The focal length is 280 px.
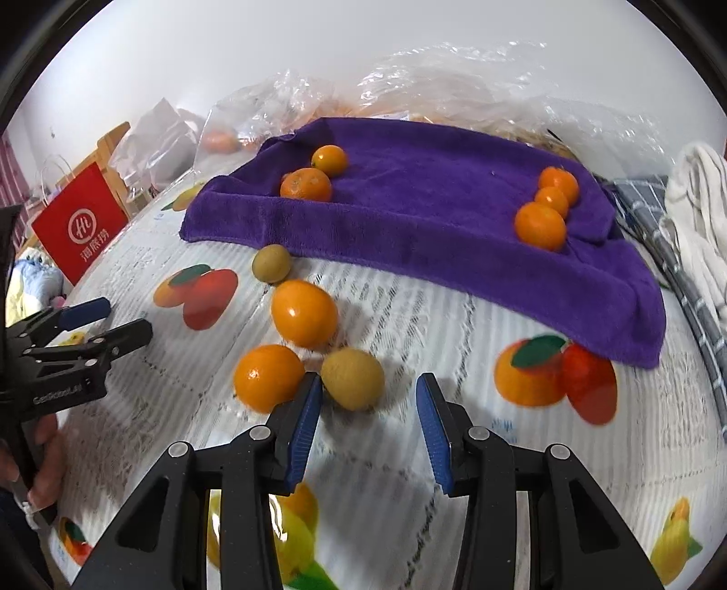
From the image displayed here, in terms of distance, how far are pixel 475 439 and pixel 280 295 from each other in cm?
10.8

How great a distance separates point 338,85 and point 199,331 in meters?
0.392

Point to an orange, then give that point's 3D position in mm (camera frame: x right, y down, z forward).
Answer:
[268,376], at (-40, 27, 105)

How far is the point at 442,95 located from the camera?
10.65 inches

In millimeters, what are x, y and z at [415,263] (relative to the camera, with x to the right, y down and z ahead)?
(27, -27, 157)

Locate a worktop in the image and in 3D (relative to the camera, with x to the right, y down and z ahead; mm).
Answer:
(409, 476), at (17, 70, 101)

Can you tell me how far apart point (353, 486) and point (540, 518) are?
0.253 ft

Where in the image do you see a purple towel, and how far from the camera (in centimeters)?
(432, 204), 20.9 centimeters

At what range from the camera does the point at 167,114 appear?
1.074ft

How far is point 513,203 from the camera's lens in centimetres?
20.9

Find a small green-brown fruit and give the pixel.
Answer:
[271, 263]

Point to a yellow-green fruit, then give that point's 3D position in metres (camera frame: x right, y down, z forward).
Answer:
[353,377], at (-0.006, 0.027, 0.109)

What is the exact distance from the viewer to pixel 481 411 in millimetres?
116

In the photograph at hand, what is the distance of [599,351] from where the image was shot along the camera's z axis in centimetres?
12.1

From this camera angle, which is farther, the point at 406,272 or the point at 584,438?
the point at 406,272

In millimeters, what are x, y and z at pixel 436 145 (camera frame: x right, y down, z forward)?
(75, -184, 268)

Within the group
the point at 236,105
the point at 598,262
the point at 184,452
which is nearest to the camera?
the point at 184,452

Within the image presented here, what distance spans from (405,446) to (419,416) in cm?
1.5

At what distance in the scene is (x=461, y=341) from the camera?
139 mm

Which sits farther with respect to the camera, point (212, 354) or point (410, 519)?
point (212, 354)

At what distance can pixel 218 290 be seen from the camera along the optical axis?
0.172m

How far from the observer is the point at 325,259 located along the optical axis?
18.0 centimetres
